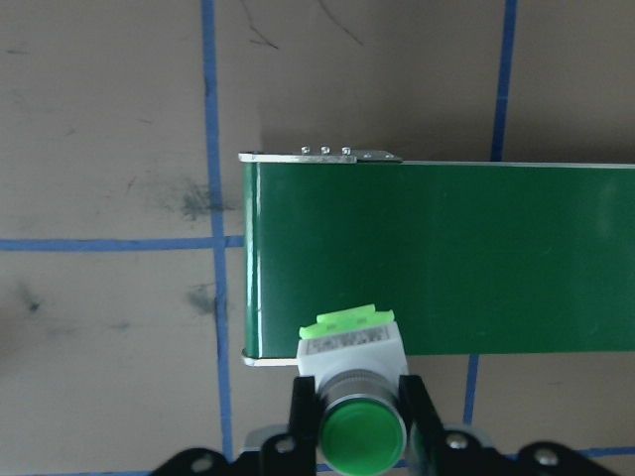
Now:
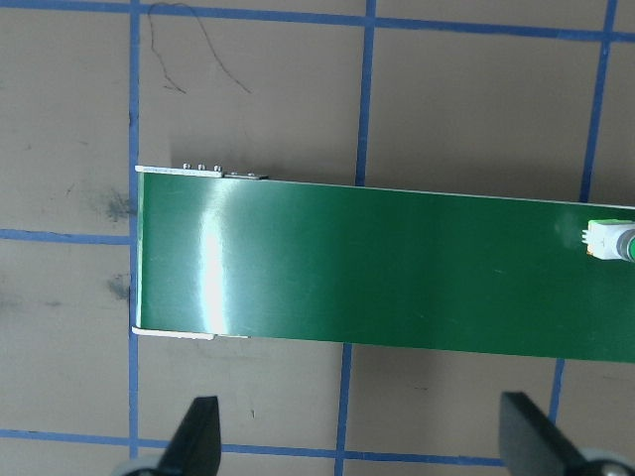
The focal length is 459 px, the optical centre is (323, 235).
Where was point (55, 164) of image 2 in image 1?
[108, 151]
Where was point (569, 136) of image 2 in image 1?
out of view
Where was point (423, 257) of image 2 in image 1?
[599, 246]
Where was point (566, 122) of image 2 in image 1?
out of view
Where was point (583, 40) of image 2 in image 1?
out of view
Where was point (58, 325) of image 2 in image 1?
[128, 350]
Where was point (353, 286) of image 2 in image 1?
[516, 286]
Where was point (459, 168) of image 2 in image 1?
[614, 130]
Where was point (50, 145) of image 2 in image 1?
[99, 126]
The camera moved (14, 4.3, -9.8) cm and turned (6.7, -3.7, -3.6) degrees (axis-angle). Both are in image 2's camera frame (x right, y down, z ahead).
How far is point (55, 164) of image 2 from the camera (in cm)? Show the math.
Same point in image 1: (108, 151)
Lens distortion: small
With the camera's turn undone = (108, 151) rotated by (-6.7, 3.7, 3.6) degrees = (150, 195)
Parallax in x = 150 − 55 = 95 px
Pixels from centre = 150 − 323 = -173 px
Depth = (focal length × move right − pixels from centre × move ahead) / parallax = (459 × 14 − (-173) × (-9.8)) / 95 = (6426 − 1695.4) / 95 = 4730.6 / 95 = 49.8 cm
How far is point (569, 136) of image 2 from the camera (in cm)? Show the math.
Same point in image 1: out of view, so can't triangulate
Depth by eye ≈ 48.5 cm
